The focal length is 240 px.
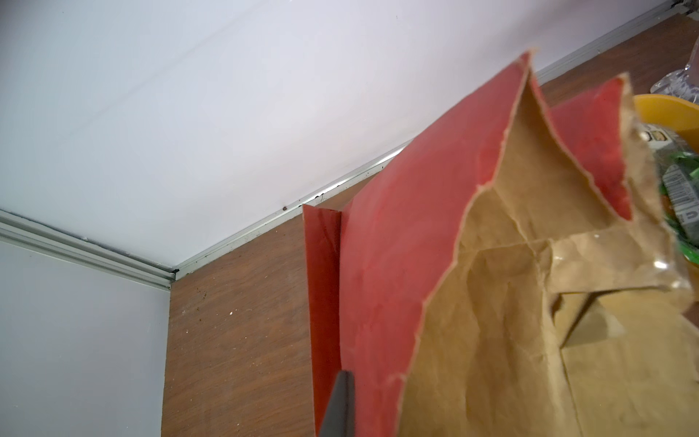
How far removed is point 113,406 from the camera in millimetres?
396

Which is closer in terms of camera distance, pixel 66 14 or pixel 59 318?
pixel 66 14

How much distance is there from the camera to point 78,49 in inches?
10.61

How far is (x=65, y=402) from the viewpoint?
35.2 cm

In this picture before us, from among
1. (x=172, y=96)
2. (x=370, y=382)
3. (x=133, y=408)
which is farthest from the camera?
(x=133, y=408)

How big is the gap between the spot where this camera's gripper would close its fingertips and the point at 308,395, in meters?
0.332

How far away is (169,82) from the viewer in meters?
0.317

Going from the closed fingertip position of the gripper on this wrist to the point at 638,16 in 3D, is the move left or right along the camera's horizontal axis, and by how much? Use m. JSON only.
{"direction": "right", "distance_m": 0.516}

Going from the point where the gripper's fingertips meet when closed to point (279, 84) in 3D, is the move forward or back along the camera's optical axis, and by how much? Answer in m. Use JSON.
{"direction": "forward", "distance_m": 0.268}

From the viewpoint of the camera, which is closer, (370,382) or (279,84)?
(370,382)

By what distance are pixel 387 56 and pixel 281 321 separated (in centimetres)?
44.5

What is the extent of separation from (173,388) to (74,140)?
0.416 meters

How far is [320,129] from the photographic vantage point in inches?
17.31

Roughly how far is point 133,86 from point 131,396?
0.464 metres

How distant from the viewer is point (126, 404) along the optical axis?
41.1 centimetres

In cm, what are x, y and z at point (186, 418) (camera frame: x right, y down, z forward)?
(-28.2, 31.0, 42.3)

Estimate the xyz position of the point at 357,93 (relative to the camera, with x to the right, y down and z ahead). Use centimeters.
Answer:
(1.5, -21.1, 41.2)

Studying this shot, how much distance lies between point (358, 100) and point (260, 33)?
171 millimetres

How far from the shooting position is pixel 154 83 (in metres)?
0.313

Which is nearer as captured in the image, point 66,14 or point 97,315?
point 66,14

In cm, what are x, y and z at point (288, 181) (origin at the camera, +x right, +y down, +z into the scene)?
(-12.5, -8.7, 50.4)

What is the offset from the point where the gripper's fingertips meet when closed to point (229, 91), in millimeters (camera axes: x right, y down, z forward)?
(-171, -232, 254)

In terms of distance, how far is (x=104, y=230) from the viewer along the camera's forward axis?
0.458 m

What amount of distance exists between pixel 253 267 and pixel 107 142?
0.287m

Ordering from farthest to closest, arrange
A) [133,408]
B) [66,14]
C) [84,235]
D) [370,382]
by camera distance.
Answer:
[84,235] → [133,408] → [66,14] → [370,382]

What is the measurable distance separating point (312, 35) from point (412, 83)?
7.36 inches

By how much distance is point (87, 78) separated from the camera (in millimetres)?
289
